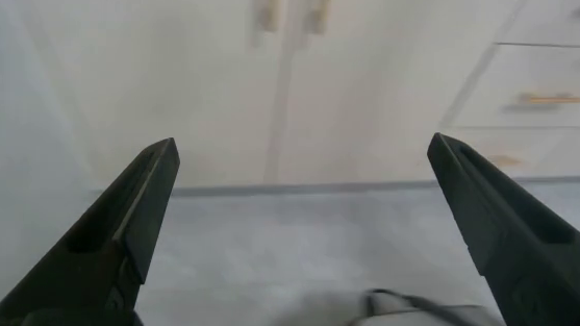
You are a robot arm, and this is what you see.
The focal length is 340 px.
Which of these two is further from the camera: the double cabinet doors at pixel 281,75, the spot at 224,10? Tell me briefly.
Looks like the double cabinet doors at pixel 281,75.

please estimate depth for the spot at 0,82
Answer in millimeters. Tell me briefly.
That's 461 mm.

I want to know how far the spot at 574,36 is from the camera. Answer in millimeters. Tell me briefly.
It's 631 mm away.

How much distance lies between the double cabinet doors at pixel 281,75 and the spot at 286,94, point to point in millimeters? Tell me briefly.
About 45 mm, straight-line.

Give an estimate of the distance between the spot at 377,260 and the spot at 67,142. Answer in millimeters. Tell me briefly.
Looks like 752 mm.

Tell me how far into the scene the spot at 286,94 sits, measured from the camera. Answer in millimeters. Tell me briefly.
Depth: 640 mm.

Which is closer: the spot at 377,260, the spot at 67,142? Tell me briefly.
Pretty sure it's the spot at 67,142.

